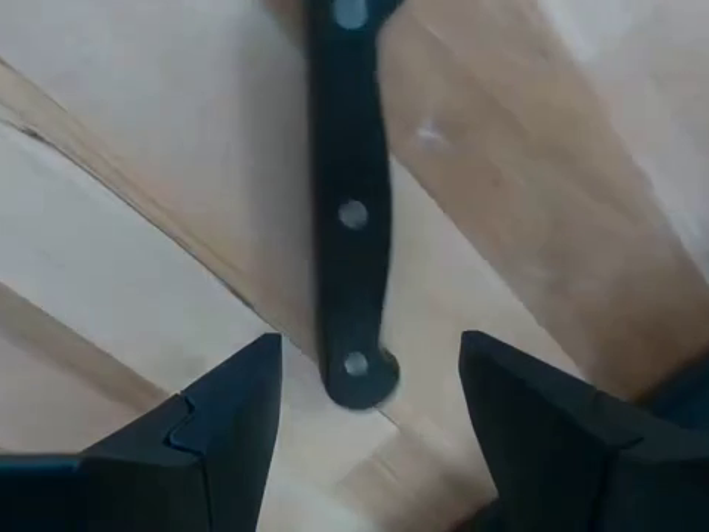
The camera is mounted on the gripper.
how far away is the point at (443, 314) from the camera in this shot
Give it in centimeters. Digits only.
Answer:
14.0
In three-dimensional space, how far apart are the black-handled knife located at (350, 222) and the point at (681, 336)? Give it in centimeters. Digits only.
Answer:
12.2
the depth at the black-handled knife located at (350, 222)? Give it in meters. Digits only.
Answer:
0.113
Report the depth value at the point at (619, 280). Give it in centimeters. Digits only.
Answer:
14.5
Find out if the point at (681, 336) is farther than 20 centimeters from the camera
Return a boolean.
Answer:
false
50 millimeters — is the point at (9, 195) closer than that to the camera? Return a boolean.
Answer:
false
